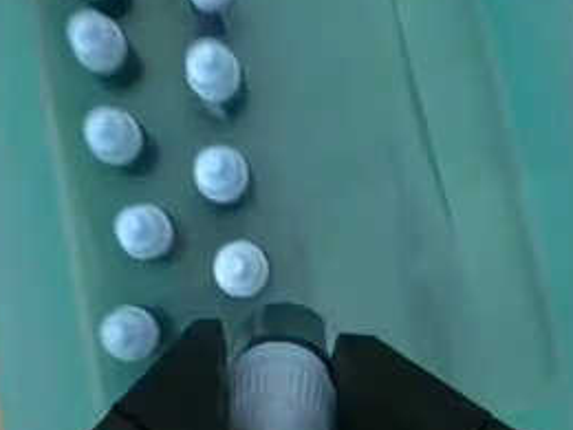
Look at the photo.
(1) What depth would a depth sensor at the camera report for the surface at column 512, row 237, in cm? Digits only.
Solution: 26.5
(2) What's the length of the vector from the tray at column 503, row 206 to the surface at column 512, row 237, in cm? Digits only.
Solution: 1.2
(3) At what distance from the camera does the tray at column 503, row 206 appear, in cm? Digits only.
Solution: 26.7
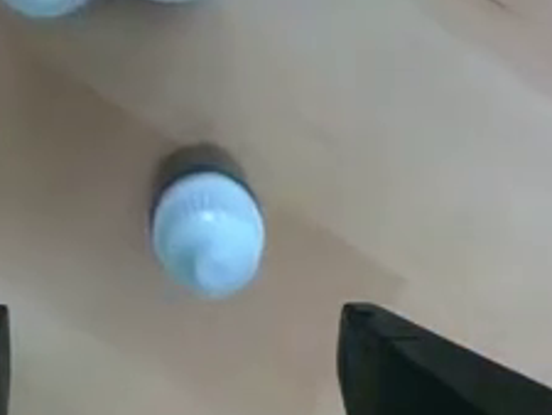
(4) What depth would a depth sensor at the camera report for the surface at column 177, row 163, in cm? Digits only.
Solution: 15.5
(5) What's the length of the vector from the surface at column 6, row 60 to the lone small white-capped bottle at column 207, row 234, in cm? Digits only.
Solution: 5.9
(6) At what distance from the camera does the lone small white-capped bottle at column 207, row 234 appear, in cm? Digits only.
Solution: 11.7
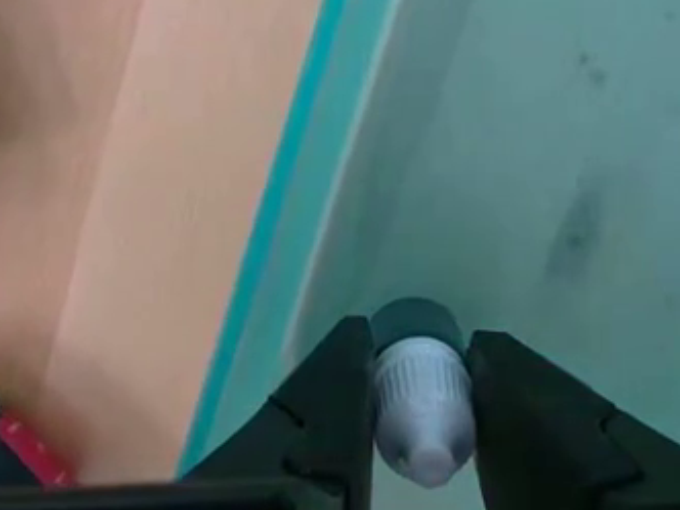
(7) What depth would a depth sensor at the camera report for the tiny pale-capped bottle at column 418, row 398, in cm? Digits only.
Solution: 9.0
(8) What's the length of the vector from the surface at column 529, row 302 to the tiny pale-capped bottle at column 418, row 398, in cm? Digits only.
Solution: 5.1
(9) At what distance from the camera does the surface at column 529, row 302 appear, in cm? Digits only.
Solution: 13.2
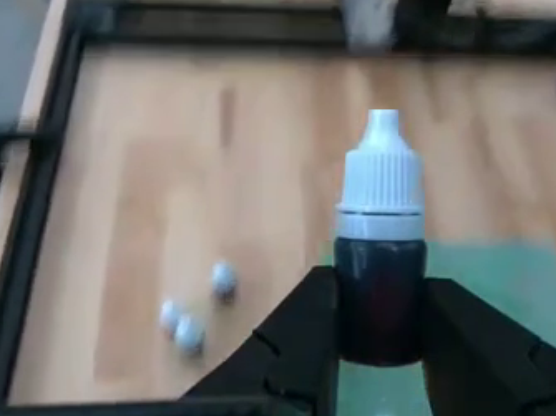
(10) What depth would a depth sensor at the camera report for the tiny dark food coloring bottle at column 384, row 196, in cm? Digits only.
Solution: 9.7
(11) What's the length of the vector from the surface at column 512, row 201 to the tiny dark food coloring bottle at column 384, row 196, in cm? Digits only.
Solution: 45.3
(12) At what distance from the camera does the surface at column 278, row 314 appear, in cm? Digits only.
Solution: 8.3
